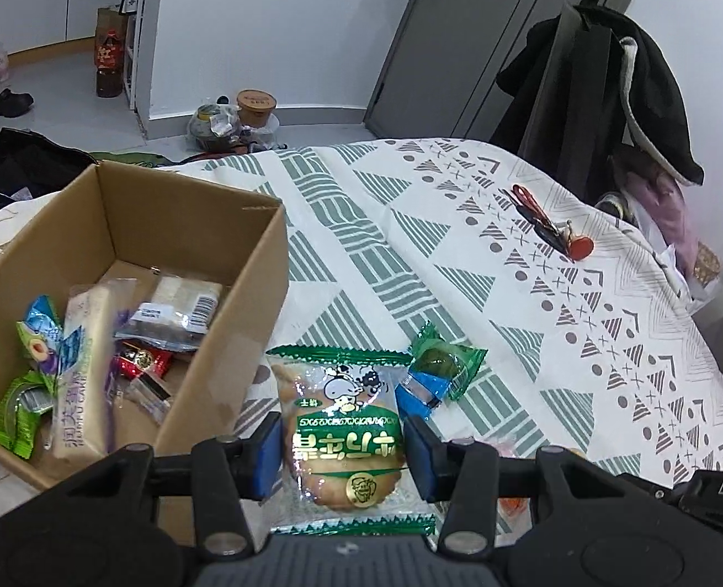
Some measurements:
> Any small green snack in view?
yes
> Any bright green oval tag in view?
no
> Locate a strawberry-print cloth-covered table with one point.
can't see any strawberry-print cloth-covered table
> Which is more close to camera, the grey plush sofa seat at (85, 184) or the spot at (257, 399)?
grey plush sofa seat not visible
